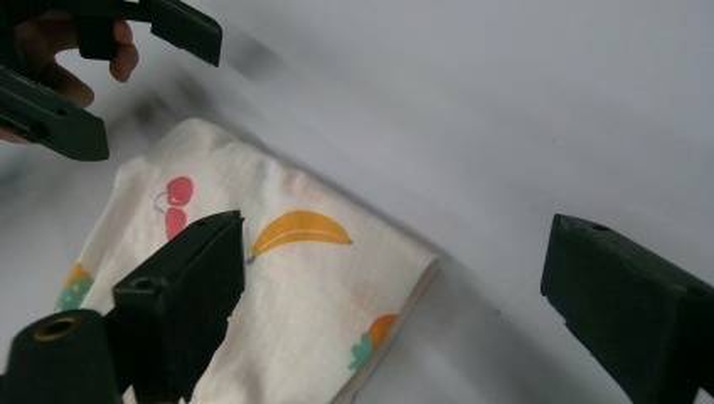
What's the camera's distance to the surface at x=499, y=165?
15.7 centimetres.
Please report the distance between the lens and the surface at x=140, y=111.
26.0 centimetres.
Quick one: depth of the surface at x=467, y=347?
13.1 centimetres.
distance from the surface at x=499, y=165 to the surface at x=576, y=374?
8.2 centimetres.
